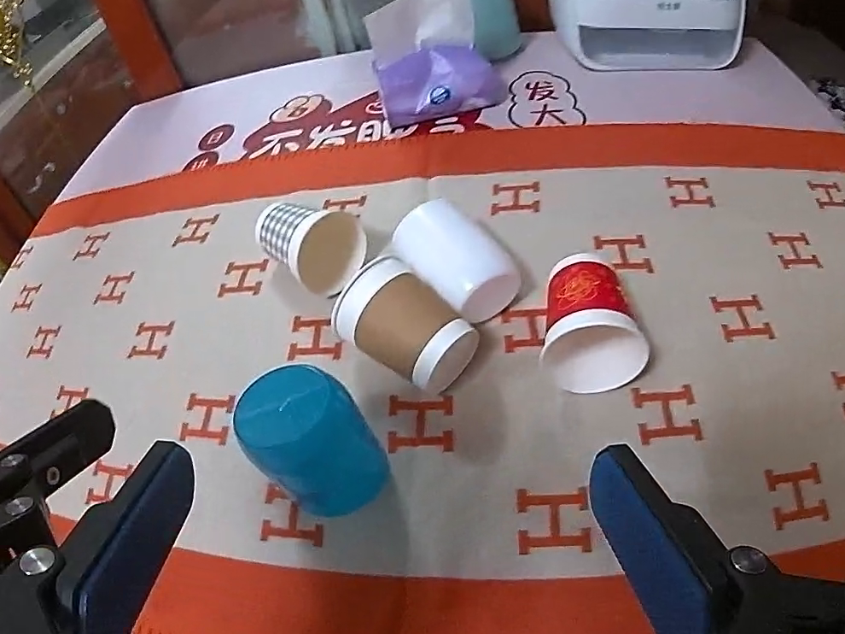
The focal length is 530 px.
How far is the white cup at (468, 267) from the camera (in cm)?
41.7
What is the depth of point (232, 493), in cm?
36.3
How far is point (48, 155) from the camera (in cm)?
143.5
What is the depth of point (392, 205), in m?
0.521
